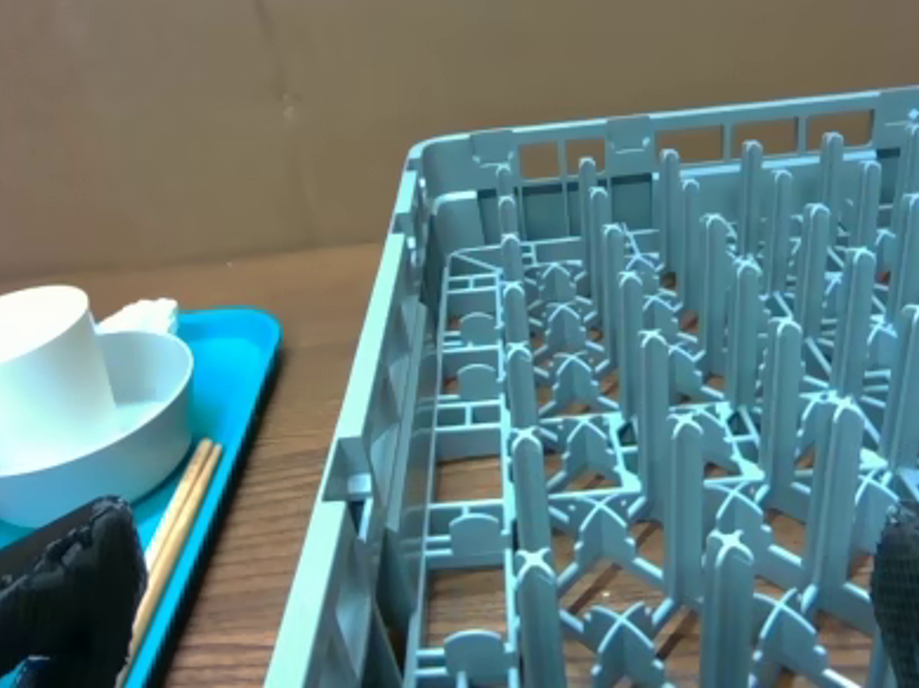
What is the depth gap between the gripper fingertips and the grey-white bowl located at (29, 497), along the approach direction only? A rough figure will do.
19 cm
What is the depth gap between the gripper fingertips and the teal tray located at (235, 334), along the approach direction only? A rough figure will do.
36 cm
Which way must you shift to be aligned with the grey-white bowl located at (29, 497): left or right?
left
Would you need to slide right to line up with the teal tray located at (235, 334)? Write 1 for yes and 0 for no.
0
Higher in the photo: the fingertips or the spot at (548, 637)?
the fingertips
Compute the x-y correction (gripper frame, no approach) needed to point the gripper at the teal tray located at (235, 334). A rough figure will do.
left by 18 cm; down by 18 cm
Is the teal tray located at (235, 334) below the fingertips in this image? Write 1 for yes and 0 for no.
0
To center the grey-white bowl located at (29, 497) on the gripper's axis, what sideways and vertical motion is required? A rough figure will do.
left by 21 cm; down by 17 cm
